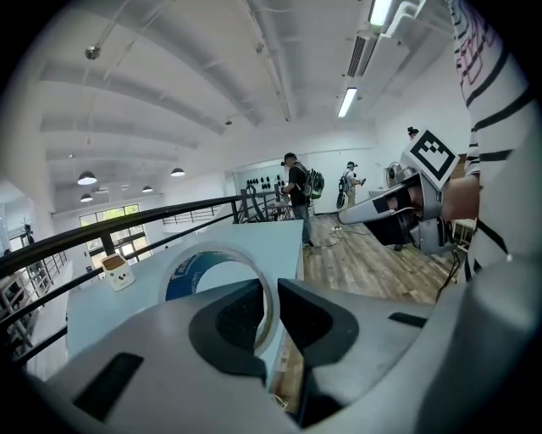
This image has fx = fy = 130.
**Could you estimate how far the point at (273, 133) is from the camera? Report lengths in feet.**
roughly 13.8ft

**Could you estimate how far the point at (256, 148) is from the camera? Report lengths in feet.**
roughly 14.8ft

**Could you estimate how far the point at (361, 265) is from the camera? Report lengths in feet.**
roughly 4.6ft

